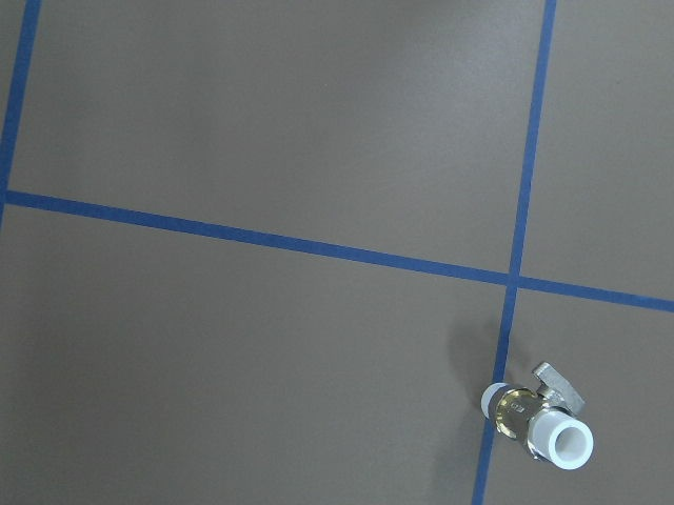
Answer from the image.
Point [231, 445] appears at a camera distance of 15 inches.
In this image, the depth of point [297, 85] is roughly 15 inches.
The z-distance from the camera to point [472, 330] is 16 inches.
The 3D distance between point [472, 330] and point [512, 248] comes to 3 inches.
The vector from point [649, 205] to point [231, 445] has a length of 16 inches.
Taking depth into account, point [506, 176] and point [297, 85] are 7 inches apart.
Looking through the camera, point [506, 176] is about 16 inches away.
